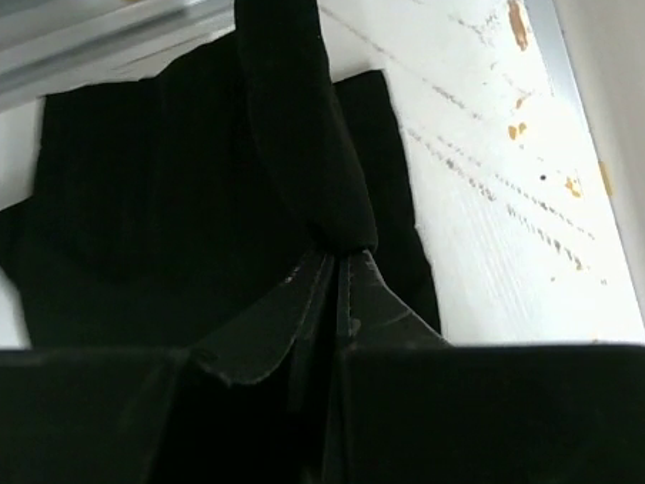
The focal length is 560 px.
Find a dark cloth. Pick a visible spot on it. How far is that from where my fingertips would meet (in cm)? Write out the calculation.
Where the fingertips would meet: at (348, 253), depth ≈ 14.9 cm
Dark cloth: at (187, 183), depth ≈ 25.1 cm
Forward = object depth - fingertip depth = 25.1 - 14.9 = 10.2 cm
Right of the fingertips ≈ -7.7 cm
Down from the fingertips ≈ -2.0 cm
Straight-line distance = √(forward² + right² + down²) = √(10.2² + (-7.7)² + (-2.0)²) = 12.9 cm
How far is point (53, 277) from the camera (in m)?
0.248
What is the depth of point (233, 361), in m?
0.071
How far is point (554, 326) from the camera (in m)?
0.376
